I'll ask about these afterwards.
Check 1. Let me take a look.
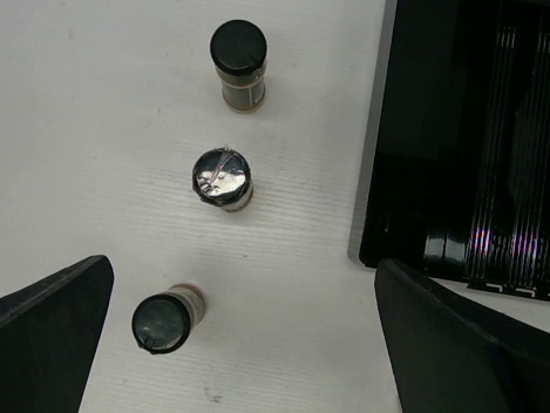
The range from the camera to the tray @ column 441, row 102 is 43.1 centimeters.
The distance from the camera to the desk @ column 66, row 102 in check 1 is 42.6 centimeters.
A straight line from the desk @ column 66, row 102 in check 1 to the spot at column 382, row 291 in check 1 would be 38.5 centimeters long.
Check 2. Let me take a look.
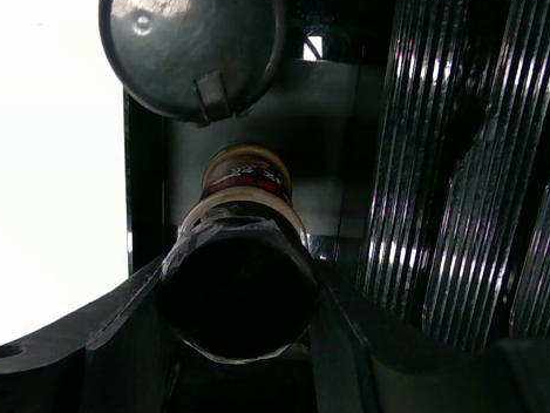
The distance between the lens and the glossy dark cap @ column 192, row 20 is 9.3 centimeters.
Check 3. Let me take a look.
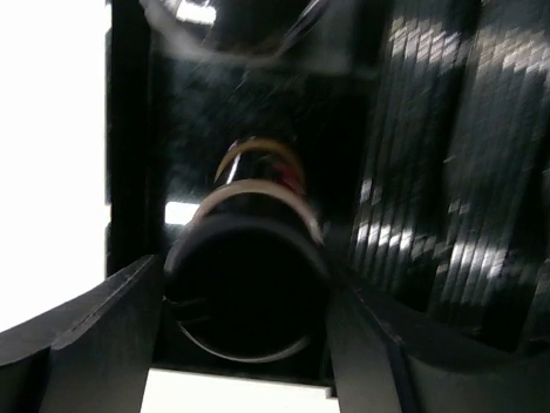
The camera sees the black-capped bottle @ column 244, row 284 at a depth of 12.5 centimeters.
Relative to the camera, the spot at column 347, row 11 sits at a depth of 17.5 centimeters.
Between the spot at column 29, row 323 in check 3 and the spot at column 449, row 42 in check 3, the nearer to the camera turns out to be the spot at column 29, row 323 in check 3.
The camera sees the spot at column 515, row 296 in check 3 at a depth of 21.0 centimeters.
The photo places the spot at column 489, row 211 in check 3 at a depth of 19.8 centimeters.
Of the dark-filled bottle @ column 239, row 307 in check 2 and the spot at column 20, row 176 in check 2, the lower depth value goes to the dark-filled bottle @ column 239, row 307 in check 2.
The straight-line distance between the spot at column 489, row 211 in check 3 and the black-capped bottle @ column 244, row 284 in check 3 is 12.5 centimeters.
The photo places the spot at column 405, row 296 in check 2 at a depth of 22.4 centimeters.
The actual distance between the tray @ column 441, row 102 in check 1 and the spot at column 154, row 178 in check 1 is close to 27.6 centimeters.
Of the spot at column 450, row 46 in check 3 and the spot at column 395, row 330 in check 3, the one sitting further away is the spot at column 450, row 46 in check 3.
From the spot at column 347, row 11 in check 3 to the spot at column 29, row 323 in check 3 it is 15.0 centimeters.
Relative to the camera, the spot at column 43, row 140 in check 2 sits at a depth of 20.8 centimeters.
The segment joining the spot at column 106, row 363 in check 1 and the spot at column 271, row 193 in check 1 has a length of 21.6 centimeters.
